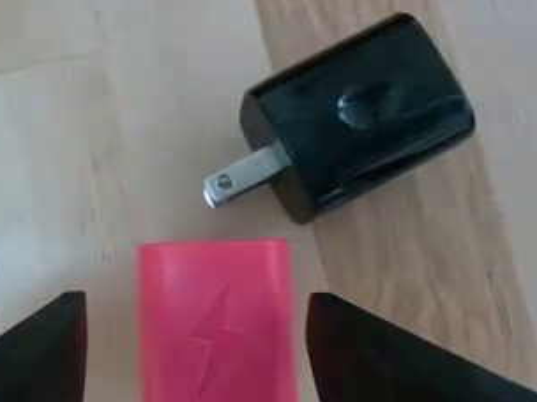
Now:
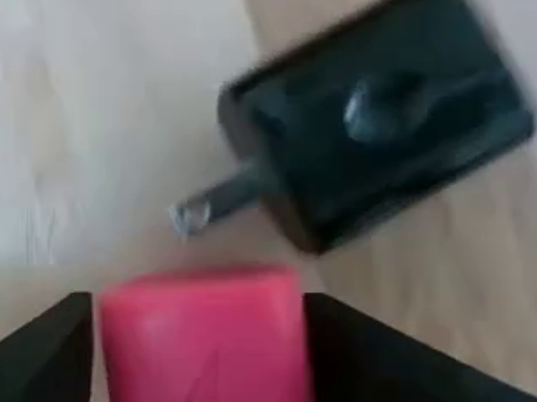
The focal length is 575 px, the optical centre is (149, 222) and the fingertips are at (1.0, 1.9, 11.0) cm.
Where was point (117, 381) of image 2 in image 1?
[146, 314]
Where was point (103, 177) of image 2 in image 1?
[147, 164]
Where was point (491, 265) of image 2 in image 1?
[452, 241]
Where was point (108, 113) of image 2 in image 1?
[153, 114]
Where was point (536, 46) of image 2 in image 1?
[482, 70]
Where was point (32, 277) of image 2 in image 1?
[86, 243]
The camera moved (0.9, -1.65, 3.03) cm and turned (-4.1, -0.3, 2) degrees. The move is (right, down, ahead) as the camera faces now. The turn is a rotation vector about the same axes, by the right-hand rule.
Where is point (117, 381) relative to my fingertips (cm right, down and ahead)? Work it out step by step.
Match in image 1: (146, 314)
Lens distortion: small
With the camera's turn undone = (146, 314) rotated by (4.1, 0.3, -2) degrees = (151, 272)
Parallax in y = 272 - 381 = -109 px
Pixels from centre = 272 - 222 = 50 px
Depth = (focal length * move down - pixels from centre * move ahead) / parallax = (575 * (-1.65) - 50 * 3.03) / (-109) = (-948.75 - 151.5) / (-109) = -1100.25 / (-109) = 10.1 cm
Right of the camera = (x - centre x) * depth / focal length = (117 - 149) * 10.1 / 575 = -0.6 cm
Down from the camera = (y - centre y) * depth / focal length = (381 - 222) * 10.1 / 575 = 2.8 cm
From the fingertips = (right, down, depth) - fingertips = (-0.6, 2.8, 10.1) - (1.0, 1.9, 11.0) = (-1.6, 0.9, -0.9) cm
Between the fingers? yes
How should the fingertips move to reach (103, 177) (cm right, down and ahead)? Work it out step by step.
Match in image 1: (147, 164)
Lens distortion: small
With the camera's turn undone = (147, 164) rotated by (4.1, 0.3, -2) degrees = (147, 122)
Parallax in y = 122 - 177 = -55 px
Pixels from centre = 122 - 222 = -100 px
Depth = (focal length * move down - pixels from centre * move ahead) / parallax = (575 * (-1.65) - (-100) * 3.03) / (-55) = (-948.75 - (-303)) / (-55) = -645.75 / (-55) = 11.7 cm
Right of the camera = (x - centre x) * depth / focal length = (103 - 149) * 11.7 / 575 = -0.9 cm
Down from the camera = (y - centre y) * depth / focal length = (177 - 222) * 11.7 / 575 = -0.9 cm
From the fingertips = (right, down, depth) - fingertips = (-0.9, -0.9, 11.7) - (1.0, 1.9, 11.0) = (-1.9, -2.8, 0.7) cm
Between the fingers? no
